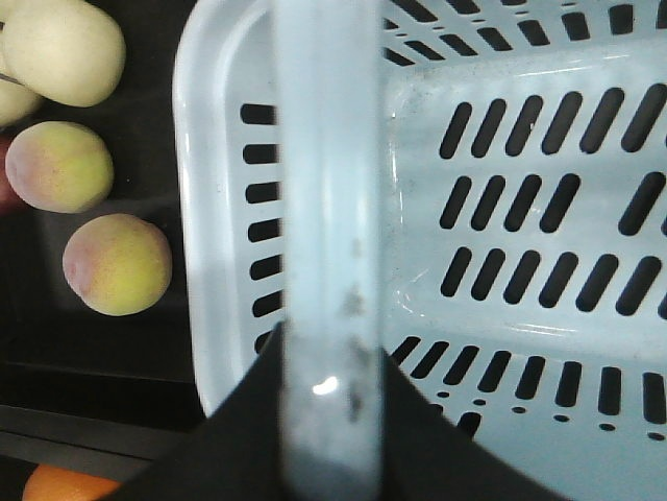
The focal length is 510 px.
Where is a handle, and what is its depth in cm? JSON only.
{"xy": [323, 157], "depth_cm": 7.1}
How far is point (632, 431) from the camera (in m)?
0.205
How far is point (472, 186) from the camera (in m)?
0.293
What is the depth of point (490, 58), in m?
0.264
